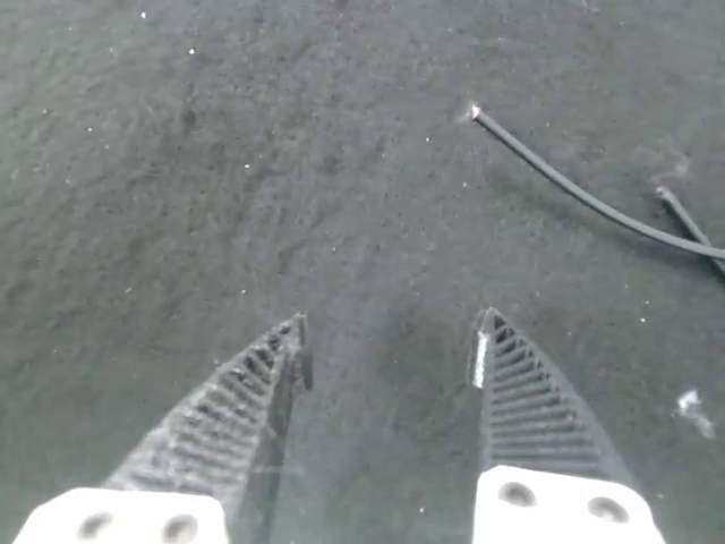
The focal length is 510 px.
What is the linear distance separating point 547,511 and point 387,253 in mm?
96

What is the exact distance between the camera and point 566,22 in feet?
0.563

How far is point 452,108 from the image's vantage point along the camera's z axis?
0.168m

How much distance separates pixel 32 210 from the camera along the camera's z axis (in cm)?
16.7

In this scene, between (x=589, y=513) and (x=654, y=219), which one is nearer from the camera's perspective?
(x=589, y=513)

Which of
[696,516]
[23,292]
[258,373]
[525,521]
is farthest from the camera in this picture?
[23,292]

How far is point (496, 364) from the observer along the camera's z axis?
0.110 meters

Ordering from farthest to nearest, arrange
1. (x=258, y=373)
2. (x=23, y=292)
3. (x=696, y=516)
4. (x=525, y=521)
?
(x=23, y=292) > (x=696, y=516) > (x=258, y=373) > (x=525, y=521)

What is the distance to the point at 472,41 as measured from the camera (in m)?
0.172

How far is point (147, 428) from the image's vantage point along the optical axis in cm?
15.3

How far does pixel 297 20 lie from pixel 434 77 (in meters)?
0.051

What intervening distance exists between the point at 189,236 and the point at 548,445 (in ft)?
0.396

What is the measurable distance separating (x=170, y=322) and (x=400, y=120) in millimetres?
97

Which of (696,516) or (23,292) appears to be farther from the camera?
(23,292)

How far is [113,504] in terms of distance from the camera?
74 millimetres

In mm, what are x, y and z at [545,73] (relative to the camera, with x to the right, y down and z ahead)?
(62, -62, 169)

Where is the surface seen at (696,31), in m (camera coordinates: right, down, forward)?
(0.112, -0.077, 0.169)

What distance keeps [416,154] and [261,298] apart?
2.64 inches

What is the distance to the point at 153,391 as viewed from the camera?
155 millimetres

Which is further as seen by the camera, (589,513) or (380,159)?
(380,159)

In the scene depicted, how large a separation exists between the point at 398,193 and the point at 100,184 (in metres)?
0.096

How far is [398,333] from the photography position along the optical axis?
155mm

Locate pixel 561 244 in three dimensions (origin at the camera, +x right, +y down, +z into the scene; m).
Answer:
(0.063, -0.006, 0.158)
